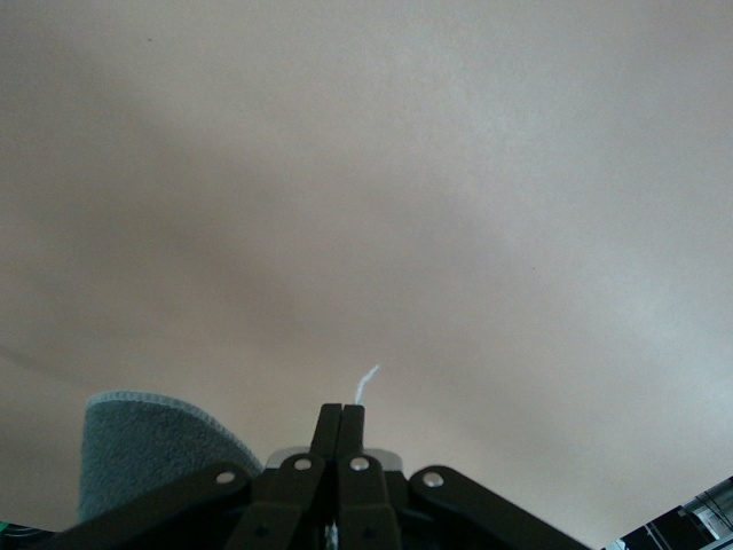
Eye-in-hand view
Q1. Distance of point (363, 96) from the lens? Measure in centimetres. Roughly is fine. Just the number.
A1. 39

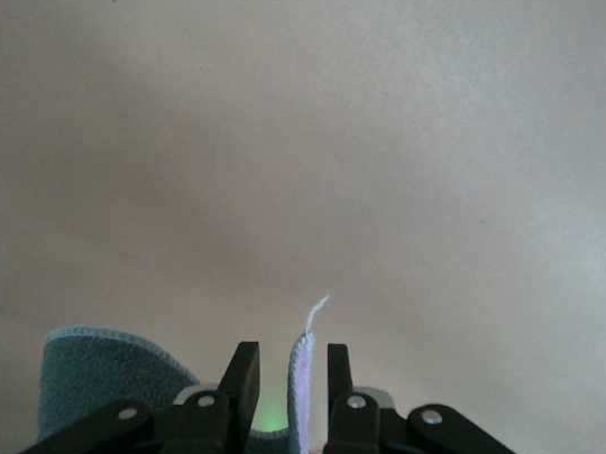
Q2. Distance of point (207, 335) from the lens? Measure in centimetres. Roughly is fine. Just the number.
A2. 57

